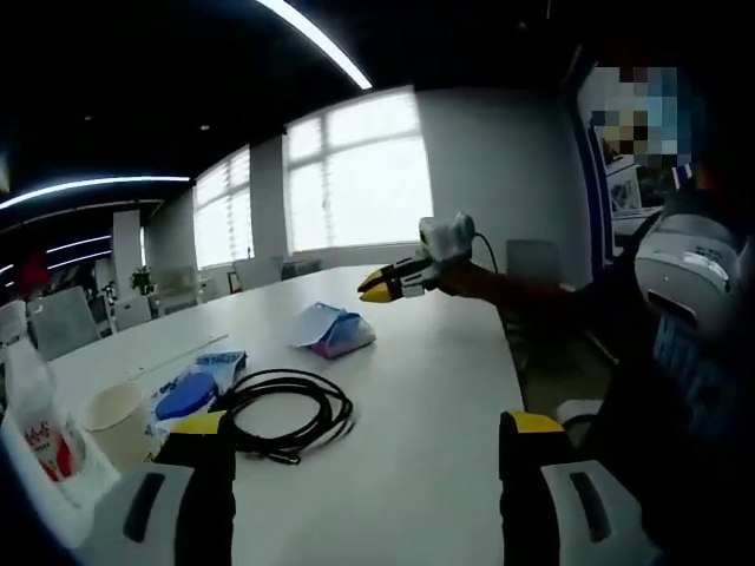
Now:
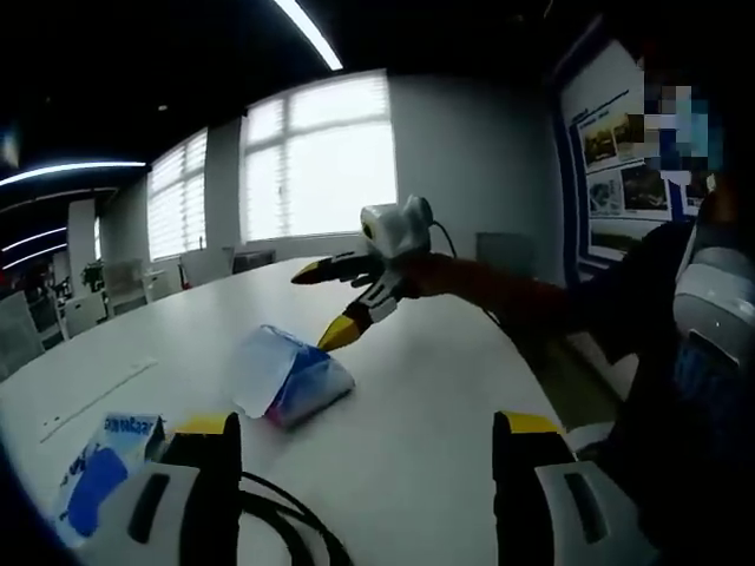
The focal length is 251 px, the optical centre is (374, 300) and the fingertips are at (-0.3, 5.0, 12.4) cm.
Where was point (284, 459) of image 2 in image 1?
[326, 371]
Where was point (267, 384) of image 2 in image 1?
[321, 329]
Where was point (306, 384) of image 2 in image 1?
[344, 332]
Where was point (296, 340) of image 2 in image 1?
[340, 309]
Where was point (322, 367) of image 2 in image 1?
[355, 322]
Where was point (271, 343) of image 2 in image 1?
[322, 312]
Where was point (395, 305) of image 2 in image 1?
[423, 292]
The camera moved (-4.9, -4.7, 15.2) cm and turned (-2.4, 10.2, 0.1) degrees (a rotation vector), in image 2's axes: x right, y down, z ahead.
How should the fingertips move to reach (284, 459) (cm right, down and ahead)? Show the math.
In image 1: (326, 371)
Lens distortion: too large to triangulate
Depth ~ 16.6 cm
Right of the camera ~ -7.4 cm
Down from the camera ~ 13.1 cm
From the fingertips = (right, down, depth) - fingertips = (-7.4, 13.1, 16.6) - (-0.3, 5.0, 12.4) = (-7.1, 8.1, 4.2) cm
Between the fingers? no
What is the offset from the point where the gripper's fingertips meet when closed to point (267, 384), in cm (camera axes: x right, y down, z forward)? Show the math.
In image 1: (321, 329)
Lens distortion: too large to triangulate
Depth ~ 20.6 cm
Right of the camera ~ -9.9 cm
Down from the camera ~ 7.8 cm
From the fingertips = (right, down, depth) - fingertips = (-9.9, 7.8, 20.6) - (-0.3, 5.0, 12.4) = (-9.6, 2.8, 8.2) cm
Between the fingers? no
